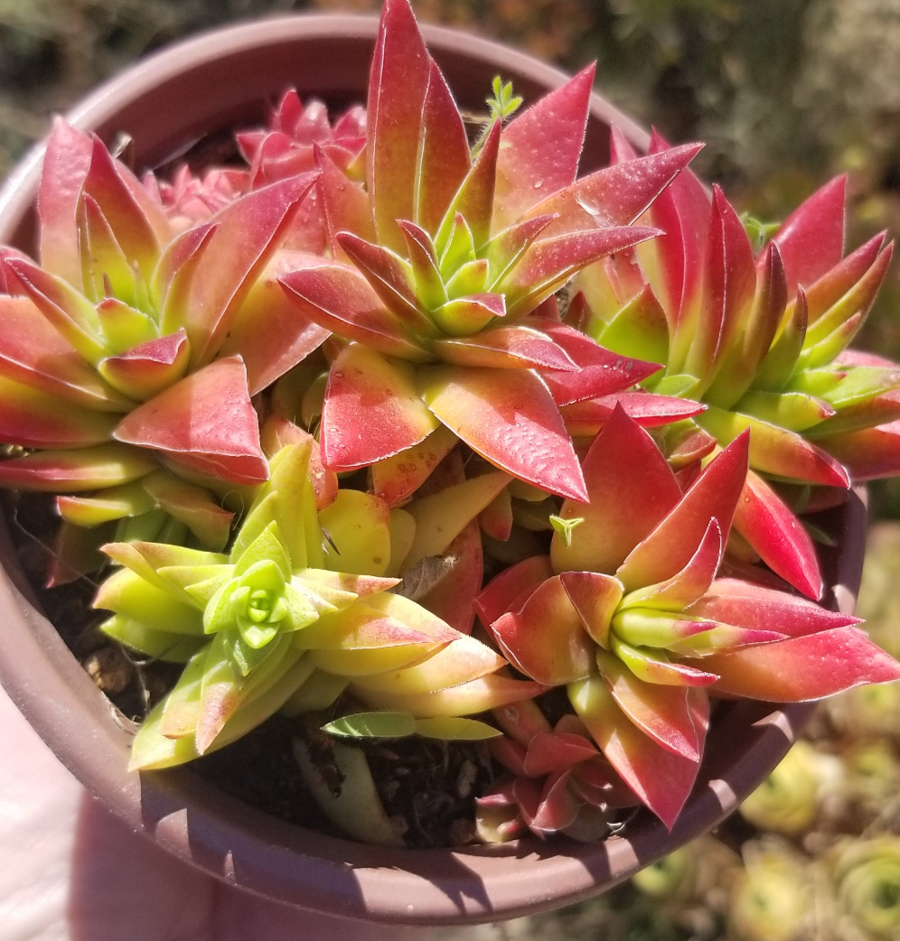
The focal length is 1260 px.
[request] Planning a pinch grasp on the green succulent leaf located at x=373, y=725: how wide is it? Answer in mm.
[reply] 4
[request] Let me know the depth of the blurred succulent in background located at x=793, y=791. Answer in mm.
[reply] 330
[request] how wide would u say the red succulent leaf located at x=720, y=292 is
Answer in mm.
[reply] 8
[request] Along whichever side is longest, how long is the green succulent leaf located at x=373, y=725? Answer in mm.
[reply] 14
